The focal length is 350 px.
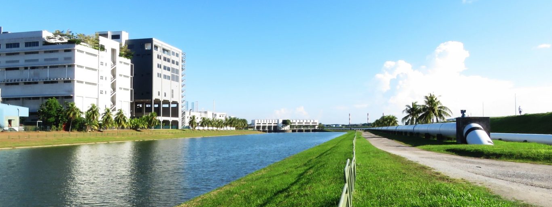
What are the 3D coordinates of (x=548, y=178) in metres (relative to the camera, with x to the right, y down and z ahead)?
(10.78, 2.97, 14.08)

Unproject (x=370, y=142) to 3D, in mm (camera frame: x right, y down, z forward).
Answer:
(13101, 5410, 49185)

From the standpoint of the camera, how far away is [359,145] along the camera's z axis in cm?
3927

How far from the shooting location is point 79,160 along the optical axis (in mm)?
38354

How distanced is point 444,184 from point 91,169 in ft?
94.2

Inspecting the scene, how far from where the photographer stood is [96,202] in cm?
1758

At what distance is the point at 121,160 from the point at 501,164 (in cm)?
3484

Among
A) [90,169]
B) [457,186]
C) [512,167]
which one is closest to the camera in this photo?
[457,186]

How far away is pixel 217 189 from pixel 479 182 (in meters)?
12.5

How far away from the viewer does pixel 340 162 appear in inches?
817

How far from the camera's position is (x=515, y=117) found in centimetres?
6635

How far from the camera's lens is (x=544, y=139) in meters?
30.9

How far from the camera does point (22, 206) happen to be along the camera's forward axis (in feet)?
54.4

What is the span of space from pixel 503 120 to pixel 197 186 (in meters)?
66.9

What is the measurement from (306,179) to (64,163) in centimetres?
2907

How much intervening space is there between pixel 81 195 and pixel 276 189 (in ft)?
37.8

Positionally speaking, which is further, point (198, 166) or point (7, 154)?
point (7, 154)

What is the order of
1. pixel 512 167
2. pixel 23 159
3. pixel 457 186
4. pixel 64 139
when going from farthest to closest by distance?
pixel 64 139, pixel 23 159, pixel 512 167, pixel 457 186

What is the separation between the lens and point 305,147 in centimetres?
6445

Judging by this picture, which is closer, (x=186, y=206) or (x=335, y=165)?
(x=186, y=206)

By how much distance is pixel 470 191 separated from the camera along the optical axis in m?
10.9

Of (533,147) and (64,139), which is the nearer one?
(533,147)

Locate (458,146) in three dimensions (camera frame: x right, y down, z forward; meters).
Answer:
(14.90, 3.52, 29.08)
